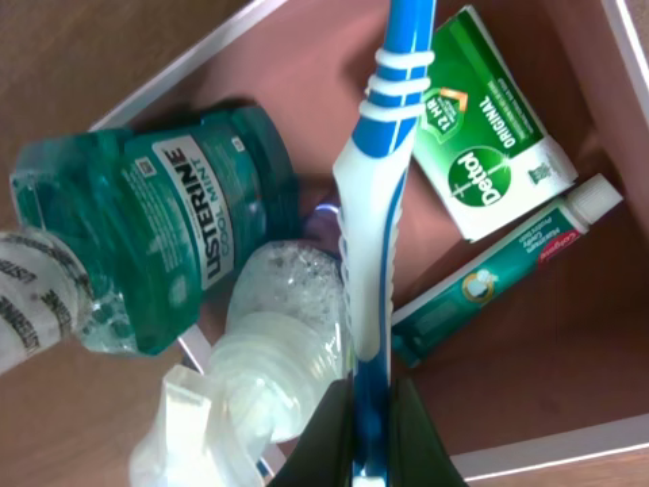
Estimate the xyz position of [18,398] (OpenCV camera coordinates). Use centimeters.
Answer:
(-27.8, 14.1, 42.0)

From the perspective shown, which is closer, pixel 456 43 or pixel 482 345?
pixel 456 43

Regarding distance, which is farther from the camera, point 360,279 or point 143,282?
point 143,282

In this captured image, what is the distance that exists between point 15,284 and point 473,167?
16.7 centimetres

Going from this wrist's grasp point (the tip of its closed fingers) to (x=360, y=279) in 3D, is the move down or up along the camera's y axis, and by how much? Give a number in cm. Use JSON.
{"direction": "up", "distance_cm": 2.8}

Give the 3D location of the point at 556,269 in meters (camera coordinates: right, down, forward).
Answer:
(0.120, 0.014, 0.218)

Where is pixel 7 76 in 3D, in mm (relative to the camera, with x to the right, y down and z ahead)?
(-201, -106, 292)

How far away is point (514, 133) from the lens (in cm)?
18.0

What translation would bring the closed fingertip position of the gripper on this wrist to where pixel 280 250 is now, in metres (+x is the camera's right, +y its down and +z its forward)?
(-0.023, -0.032, 0.065)

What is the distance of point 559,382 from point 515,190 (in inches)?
3.61

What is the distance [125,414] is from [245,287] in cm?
28.9

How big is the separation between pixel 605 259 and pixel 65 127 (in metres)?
0.327

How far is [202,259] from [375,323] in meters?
0.109

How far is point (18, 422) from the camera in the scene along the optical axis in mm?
435

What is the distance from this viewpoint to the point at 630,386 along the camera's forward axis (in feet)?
0.555

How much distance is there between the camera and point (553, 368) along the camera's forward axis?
0.206m

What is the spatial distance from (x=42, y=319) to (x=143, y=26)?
19.8cm

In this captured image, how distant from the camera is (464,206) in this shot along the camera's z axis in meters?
0.198

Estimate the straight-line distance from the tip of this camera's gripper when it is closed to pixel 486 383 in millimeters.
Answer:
156

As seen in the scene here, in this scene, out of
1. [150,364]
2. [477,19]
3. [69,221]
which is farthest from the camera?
[150,364]

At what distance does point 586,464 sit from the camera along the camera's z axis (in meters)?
0.258

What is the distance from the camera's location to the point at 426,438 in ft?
0.216

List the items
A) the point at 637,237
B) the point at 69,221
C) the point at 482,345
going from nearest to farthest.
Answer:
the point at 69,221, the point at 637,237, the point at 482,345

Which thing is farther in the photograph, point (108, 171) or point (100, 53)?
point (100, 53)

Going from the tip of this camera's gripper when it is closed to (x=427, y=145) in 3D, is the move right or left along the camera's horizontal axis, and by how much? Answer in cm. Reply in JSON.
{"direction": "right", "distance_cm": 3.9}

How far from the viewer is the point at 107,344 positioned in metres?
0.145

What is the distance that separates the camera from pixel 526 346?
0.236 metres
